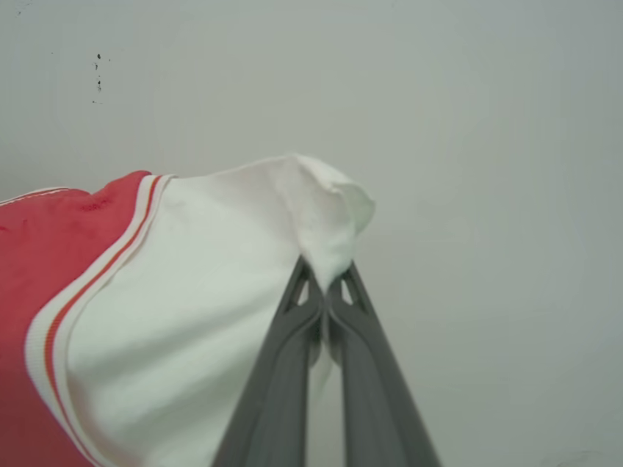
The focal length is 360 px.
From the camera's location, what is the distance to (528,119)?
0.350 meters

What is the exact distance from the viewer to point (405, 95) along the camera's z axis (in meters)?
0.362

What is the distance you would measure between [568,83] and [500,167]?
97 millimetres

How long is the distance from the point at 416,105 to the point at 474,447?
0.427 metres

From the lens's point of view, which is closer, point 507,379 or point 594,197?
point 594,197

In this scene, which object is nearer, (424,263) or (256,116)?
(256,116)

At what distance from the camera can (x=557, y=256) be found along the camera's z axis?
0.378 metres

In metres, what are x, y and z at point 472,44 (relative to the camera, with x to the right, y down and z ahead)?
(0.156, -0.184, 0.341)

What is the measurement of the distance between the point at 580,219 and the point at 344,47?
0.992ft

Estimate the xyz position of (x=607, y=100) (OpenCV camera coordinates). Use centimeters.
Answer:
(28.6, -12.9, 33.1)

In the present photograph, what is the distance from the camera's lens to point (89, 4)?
35.0cm

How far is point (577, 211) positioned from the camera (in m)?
0.364

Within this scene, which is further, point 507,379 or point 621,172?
point 507,379

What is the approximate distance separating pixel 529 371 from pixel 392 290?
0.618 feet

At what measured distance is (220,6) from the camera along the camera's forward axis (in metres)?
0.343

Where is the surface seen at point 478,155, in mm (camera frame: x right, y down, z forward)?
(174, -82, 368)

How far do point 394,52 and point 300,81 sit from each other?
0.319 ft

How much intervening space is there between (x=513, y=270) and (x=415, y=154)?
17.0 centimetres

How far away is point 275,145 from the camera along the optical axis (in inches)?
14.90

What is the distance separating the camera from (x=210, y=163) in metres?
0.387

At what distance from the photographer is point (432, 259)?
40.7 centimetres
